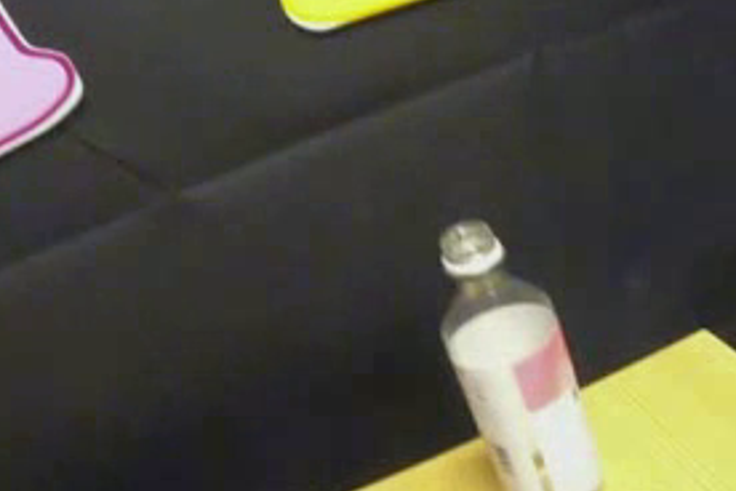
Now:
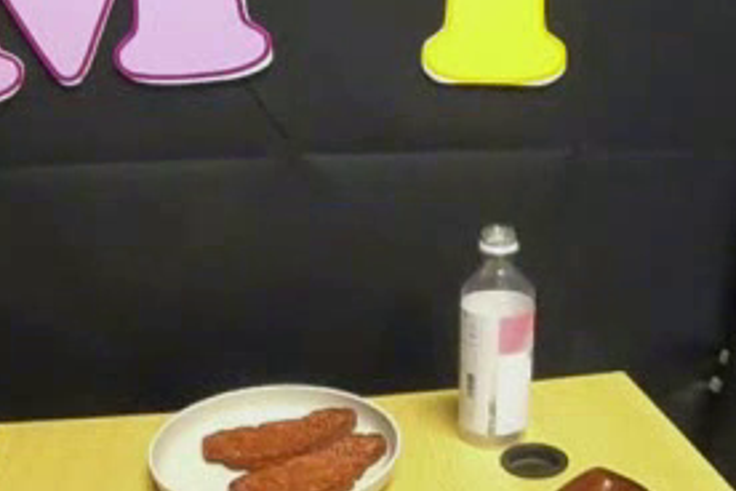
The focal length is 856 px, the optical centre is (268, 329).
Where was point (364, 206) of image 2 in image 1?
[286, 219]
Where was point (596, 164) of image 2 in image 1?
[567, 60]
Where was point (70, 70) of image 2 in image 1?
out of view
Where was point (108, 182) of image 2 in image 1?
out of view
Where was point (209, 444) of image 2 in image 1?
out of view
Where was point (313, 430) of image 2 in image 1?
out of view
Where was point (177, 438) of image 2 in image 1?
out of view
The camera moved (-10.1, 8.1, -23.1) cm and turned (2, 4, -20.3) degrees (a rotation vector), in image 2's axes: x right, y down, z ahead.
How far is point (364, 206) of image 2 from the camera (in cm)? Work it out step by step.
In image 1: (286, 219)
Lens distortion: too large to triangulate
Depth by eye ≈ 87.4 cm
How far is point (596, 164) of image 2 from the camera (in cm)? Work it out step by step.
In image 1: (567, 60)
Lens distortion: too large to triangulate
Depth by eye ≈ 89.3 cm
